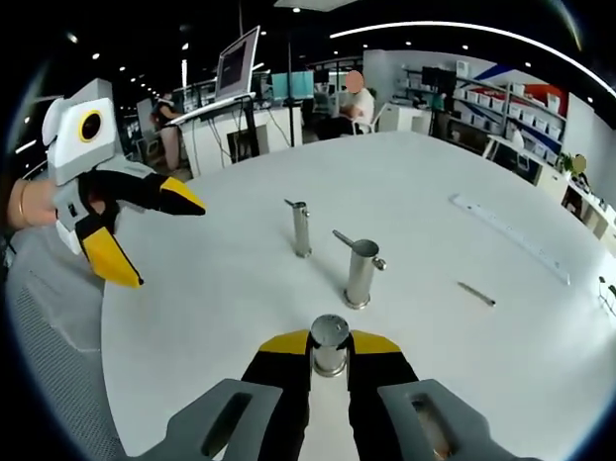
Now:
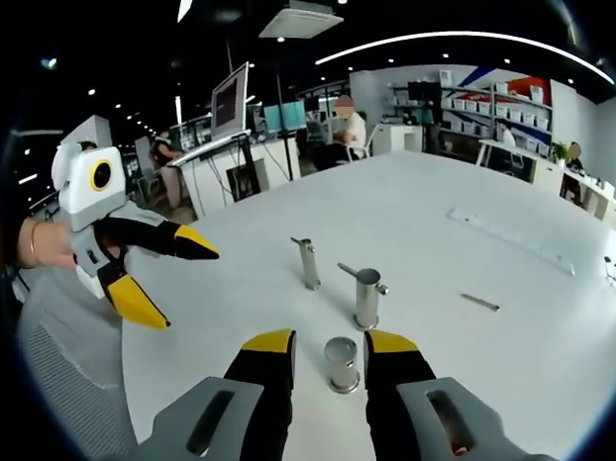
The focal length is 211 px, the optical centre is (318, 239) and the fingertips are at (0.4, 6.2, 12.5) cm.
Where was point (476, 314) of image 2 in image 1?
[471, 306]
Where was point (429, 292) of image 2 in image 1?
[425, 275]
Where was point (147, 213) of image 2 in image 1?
[135, 165]
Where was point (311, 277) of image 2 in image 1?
[302, 244]
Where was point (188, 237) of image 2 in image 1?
[174, 191]
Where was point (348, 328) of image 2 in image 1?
[338, 305]
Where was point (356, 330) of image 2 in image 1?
[346, 307]
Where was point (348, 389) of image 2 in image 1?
[332, 372]
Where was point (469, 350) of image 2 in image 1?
[461, 344]
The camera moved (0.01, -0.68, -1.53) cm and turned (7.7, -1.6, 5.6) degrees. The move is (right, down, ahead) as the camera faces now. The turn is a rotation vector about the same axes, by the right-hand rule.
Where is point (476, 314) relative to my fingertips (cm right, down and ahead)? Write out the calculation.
Same point in image 1: (471, 306)
Lens distortion: too large to triangulate
Estimated depth ~ 17.0 cm
Right of the camera ~ 17.1 cm
Down from the camera ~ 8.2 cm
From the fingertips = (right, down, depth) - fingertips = (17.1, 8.2, 17.0) - (0.4, 6.2, 12.5) = (16.7, 2.0, 4.5) cm
Between the fingers? no
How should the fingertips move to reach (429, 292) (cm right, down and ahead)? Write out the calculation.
Same point in image 1: (425, 275)
Lens distortion: too large to triangulate
Estimated depth ~ 21.1 cm
Right of the camera ~ 12.6 cm
Down from the camera ~ 6.0 cm
From the fingertips = (right, down, depth) - fingertips = (12.6, 6.0, 21.1) - (0.4, 6.2, 12.5) = (12.2, -0.2, 8.6) cm
Between the fingers? no
